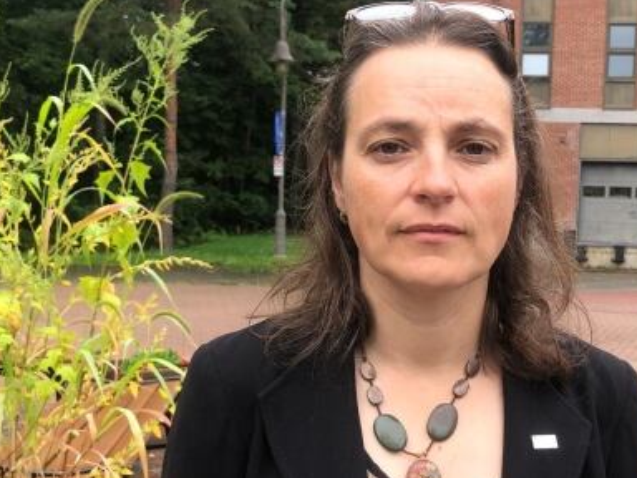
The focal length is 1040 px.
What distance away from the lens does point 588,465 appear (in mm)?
1554

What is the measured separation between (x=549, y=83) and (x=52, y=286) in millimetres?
29376

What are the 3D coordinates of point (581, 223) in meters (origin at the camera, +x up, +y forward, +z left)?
(0.49, 31.44, -8.09)

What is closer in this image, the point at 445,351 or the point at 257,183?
the point at 445,351

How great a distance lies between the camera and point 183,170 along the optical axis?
3618 centimetres

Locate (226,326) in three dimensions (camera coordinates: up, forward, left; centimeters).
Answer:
(-123, 1469, 129)

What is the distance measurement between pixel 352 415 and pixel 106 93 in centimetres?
225

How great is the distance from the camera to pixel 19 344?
3748mm

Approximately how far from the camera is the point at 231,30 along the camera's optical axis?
2676 centimetres

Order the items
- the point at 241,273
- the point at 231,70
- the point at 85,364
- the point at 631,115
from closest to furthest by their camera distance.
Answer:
the point at 85,364 → the point at 241,273 → the point at 631,115 → the point at 231,70

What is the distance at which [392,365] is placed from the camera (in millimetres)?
1639

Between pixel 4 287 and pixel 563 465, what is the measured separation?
109 inches

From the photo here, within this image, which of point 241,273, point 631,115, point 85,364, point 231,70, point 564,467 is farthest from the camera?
point 231,70

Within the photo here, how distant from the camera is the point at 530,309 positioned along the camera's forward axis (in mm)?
1719

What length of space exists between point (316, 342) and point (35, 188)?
2274 millimetres

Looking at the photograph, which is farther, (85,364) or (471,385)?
(85,364)

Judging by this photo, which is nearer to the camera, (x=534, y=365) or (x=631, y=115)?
(x=534, y=365)

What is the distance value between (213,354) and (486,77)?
60cm

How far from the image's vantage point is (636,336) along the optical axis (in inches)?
577

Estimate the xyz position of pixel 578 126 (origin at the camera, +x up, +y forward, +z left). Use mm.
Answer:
(3423, 31342, -7932)

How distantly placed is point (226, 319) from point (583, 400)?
46.4 feet

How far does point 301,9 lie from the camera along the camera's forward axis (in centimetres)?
3780

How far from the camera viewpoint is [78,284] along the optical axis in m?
3.94
